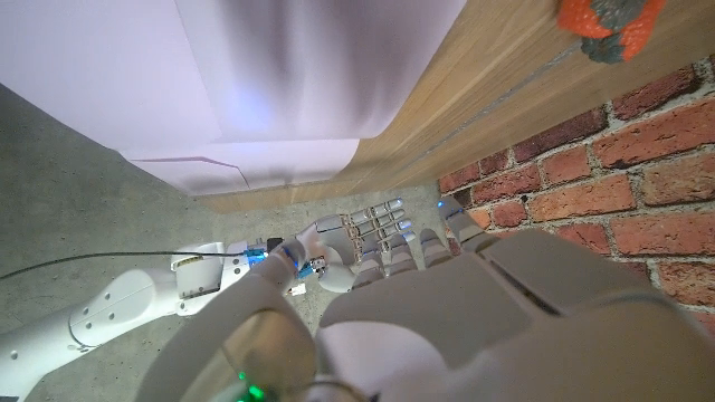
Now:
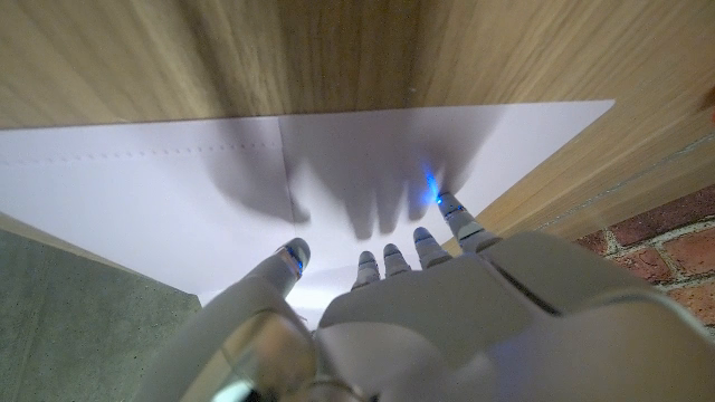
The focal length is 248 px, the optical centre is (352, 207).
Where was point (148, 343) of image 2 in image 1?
[77, 226]
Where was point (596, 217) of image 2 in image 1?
[500, 130]
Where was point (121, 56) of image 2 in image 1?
out of view
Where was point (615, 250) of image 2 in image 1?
[511, 166]
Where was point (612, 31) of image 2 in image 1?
out of view
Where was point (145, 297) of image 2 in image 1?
[65, 180]
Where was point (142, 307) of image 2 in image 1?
[63, 190]
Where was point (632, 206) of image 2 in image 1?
[526, 123]
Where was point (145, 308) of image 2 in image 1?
[67, 192]
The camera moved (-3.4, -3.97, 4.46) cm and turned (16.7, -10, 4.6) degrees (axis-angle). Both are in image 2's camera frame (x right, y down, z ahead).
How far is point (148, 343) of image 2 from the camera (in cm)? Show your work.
In image 1: (77, 226)
Lens distortion: small, but non-square pixels can throw off triangulation
Depth ≈ 69.3 cm
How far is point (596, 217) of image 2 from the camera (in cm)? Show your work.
In image 1: (500, 130)
Lens distortion: small
With the camera's turn undone = (500, 130) rotated by (-16.7, 10, -4.6) degrees = (551, 186)
Parallax in x = 551 - 596 = -45 px
Pixels from centre = 551 - 352 = 199 px
Depth = (focal length * move right - pixels from centre * move ahead) / parallax = (248 * (-3.4) - 199 * 4.46) / (-45) = (-843.2 - 887.54) / (-45) = -1730.74 / (-45) = 38.5 cm
